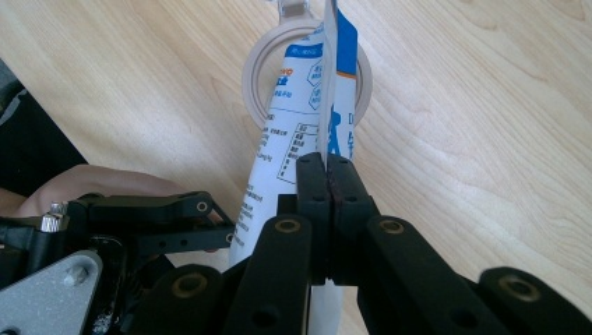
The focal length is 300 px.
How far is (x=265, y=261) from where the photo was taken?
0.201 ft

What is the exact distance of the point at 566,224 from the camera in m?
0.27

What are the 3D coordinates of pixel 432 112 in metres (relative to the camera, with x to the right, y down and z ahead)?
(0.123, -0.049, 0.271)

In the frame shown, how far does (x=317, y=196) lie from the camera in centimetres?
8.3

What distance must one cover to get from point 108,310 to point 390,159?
0.23 m

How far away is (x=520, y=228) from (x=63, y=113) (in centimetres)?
43.2

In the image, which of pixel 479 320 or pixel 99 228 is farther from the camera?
pixel 99 228

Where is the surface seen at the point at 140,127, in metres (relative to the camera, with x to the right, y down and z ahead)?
(-0.144, -0.037, 0.281)

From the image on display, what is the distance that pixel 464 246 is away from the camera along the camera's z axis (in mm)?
269

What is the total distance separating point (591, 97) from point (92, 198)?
0.39 meters

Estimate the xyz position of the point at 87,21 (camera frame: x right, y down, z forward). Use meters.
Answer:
(-0.197, -0.138, 0.285)

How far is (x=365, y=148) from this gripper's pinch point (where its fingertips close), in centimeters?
17.1

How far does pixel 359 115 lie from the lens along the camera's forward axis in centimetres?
18.2

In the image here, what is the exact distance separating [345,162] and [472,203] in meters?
0.22

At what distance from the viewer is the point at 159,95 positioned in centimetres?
28.0

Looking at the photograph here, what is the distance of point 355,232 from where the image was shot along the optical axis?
0.265 feet

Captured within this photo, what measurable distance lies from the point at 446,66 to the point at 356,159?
117 millimetres

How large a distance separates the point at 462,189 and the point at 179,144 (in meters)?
0.26

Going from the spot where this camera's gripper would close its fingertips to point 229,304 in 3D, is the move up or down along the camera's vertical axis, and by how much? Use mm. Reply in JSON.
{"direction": "down", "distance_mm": 21}

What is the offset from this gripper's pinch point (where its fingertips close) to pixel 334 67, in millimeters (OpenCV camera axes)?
(7, -47, 11)

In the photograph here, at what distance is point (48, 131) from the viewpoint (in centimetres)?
32.0

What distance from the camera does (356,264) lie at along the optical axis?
0.266 ft

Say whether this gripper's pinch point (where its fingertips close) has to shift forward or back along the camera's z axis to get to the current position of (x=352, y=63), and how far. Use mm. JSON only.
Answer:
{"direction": "forward", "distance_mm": 22}

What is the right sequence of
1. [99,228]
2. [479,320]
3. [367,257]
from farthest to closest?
1. [99,228]
2. [367,257]
3. [479,320]

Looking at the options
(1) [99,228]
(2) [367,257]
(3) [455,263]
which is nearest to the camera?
(2) [367,257]

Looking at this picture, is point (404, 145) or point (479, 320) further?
point (404, 145)

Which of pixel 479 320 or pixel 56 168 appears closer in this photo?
pixel 479 320
